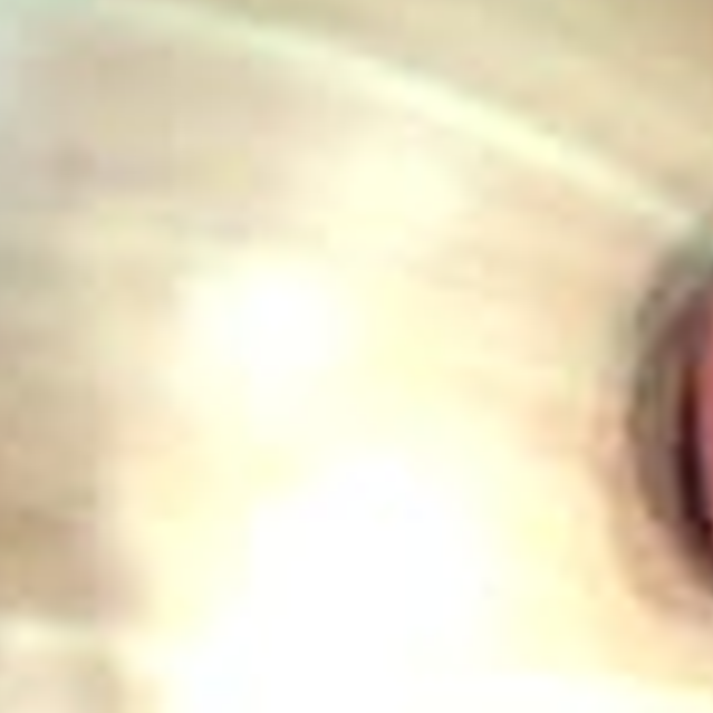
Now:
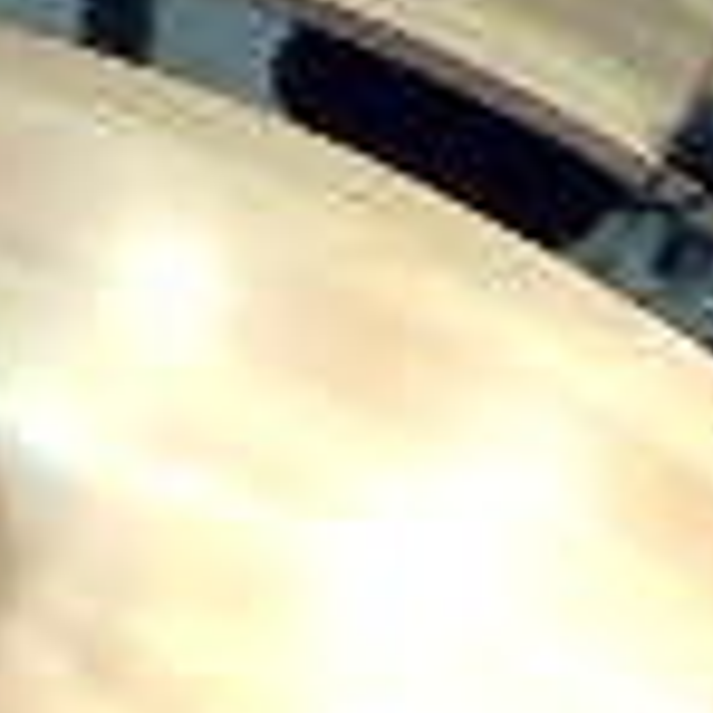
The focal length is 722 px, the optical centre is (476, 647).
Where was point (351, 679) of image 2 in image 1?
out of view
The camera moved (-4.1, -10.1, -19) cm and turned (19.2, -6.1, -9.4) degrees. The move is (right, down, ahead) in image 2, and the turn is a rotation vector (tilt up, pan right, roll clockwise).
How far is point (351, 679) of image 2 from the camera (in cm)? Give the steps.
Same point in image 1: out of view, so can't triangulate
Depth: about 35.0 cm
